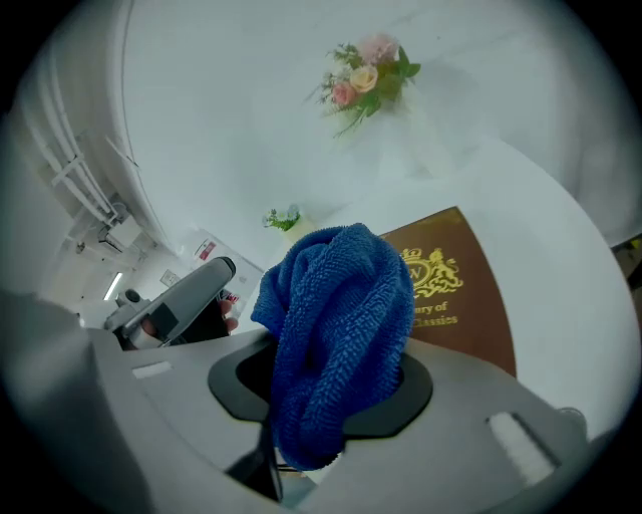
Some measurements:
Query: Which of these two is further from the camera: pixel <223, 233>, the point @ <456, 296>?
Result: pixel <223, 233>
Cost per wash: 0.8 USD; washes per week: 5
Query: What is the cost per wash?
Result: The cost per wash is 0.8 USD.
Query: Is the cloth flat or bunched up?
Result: The cloth is bunched up.
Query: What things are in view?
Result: Cloth, flowers, brown item with gold lettering, white table, gripper
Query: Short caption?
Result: Gripper holding a blue cloth
